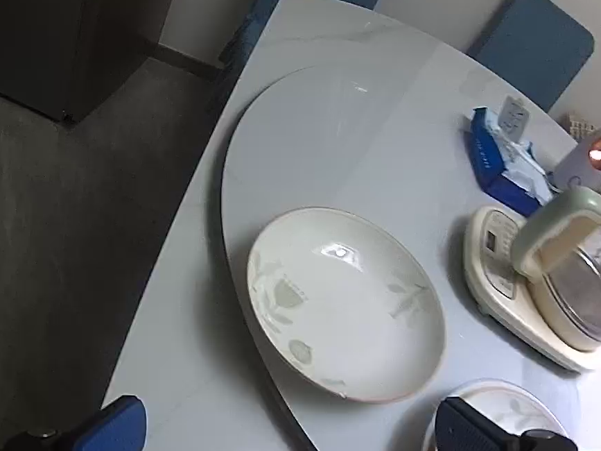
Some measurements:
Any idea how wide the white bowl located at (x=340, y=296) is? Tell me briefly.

Best guess: 18.3 centimeters.

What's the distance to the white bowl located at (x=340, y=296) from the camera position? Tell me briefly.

46.3 centimeters or so.

